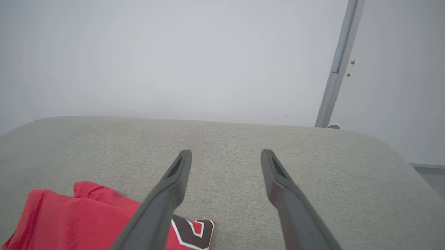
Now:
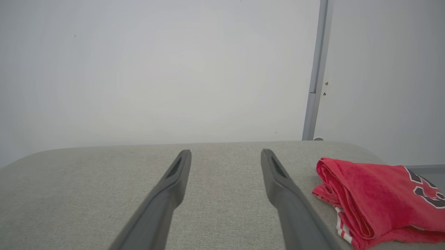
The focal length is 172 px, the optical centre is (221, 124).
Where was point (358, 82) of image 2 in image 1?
[391, 64]
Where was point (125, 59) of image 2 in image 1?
[124, 24]
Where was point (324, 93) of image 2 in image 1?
[348, 74]
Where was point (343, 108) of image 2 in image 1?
[368, 93]
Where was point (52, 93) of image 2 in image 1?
[54, 59]
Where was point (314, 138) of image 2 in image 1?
[329, 124]
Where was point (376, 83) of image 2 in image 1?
[412, 66]
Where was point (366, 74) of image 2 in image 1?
[402, 54]
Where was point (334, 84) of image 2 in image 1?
[361, 64]
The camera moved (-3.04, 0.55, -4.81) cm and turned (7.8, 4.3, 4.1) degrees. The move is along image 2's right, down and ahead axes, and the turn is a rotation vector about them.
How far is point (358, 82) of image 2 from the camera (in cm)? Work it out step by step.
Match in image 1: (391, 64)
Lens distortion: too large to triangulate
Depth ≈ 59.4 cm
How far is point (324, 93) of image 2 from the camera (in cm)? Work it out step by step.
Match in image 1: (348, 74)
Lens distortion: small
With the camera's turn undone = (348, 74) rotated by (-7.8, -4.3, -4.1) degrees = (323, 93)
Parallax in x = 323 − 324 = -1 px, too small to triangulate
Depth ≈ 61.6 cm
